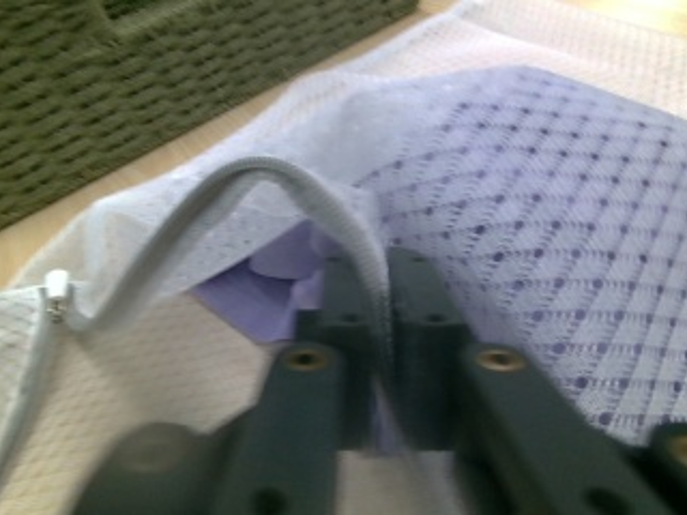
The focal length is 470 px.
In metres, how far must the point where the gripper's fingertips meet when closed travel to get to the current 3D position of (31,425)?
0.171

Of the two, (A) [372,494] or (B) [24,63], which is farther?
(B) [24,63]

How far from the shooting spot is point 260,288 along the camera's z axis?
0.219 m

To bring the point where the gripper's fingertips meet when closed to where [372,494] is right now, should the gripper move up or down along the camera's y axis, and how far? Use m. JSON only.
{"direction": "down", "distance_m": 0.068}

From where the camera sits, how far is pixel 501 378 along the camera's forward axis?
6.4cm

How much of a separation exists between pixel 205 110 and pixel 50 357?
18.7cm

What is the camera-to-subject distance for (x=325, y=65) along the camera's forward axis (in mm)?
347

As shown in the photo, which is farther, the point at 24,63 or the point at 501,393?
the point at 24,63

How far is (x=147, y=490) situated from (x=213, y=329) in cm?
16.3

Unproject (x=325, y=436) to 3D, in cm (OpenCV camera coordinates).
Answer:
(-0.2, 2.1, 5.4)

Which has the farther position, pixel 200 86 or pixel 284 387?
pixel 200 86

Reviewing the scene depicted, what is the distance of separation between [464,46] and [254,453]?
1.076ft

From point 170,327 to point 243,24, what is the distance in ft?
0.679

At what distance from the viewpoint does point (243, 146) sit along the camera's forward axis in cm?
28.6

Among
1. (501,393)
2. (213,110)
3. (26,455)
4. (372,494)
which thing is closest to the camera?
(501,393)

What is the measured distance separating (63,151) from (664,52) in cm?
36.8

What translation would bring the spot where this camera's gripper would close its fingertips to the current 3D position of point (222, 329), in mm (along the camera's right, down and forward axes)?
(-60, 26, 94)

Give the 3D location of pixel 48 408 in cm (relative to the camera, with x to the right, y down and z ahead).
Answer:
(-12.6, 6.5, 19.5)

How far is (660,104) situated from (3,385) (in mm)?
353

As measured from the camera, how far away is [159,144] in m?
0.313

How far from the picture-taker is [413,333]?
0.077m

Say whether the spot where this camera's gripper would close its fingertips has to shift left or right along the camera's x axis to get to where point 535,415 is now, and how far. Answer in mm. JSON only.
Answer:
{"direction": "right", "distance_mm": 17}

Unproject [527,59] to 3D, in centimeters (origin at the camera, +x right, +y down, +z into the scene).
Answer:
(11.6, -12.6, 29.6)

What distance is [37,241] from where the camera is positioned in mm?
274

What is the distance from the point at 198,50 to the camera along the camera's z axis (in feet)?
0.974

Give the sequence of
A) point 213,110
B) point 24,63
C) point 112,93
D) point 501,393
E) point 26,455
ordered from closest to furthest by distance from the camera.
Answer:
point 501,393, point 26,455, point 24,63, point 112,93, point 213,110

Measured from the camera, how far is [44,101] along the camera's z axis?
264mm
